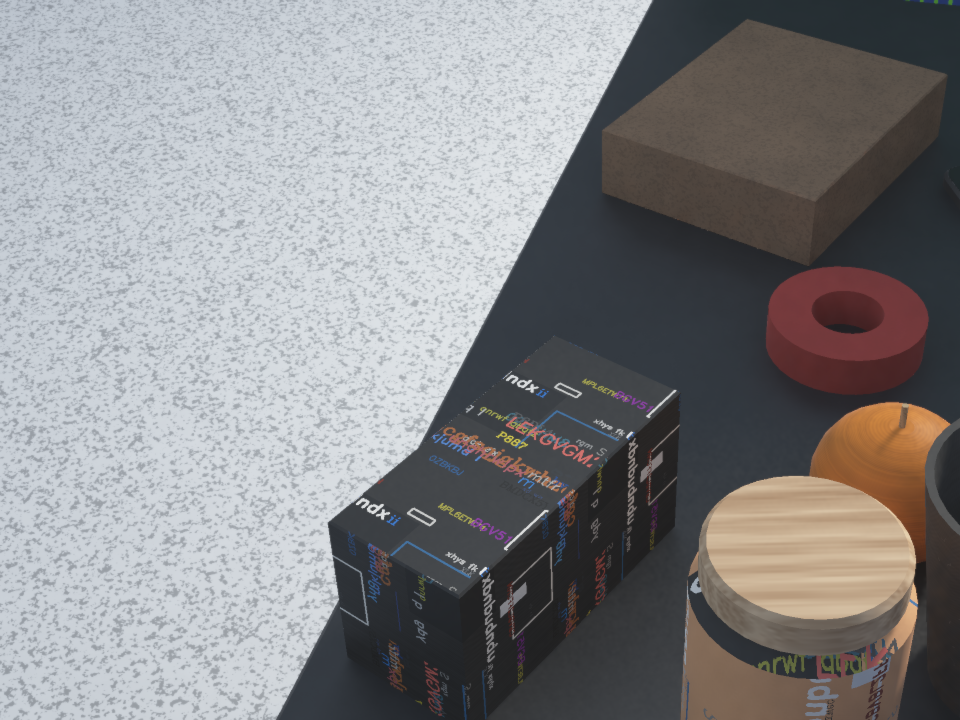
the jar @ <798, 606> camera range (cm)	44.4
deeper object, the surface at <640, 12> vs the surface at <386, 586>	surface at <640, 12>
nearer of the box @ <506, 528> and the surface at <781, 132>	box @ <506, 528>
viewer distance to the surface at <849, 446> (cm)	58.2
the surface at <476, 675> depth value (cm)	53.7
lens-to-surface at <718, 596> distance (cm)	45.5
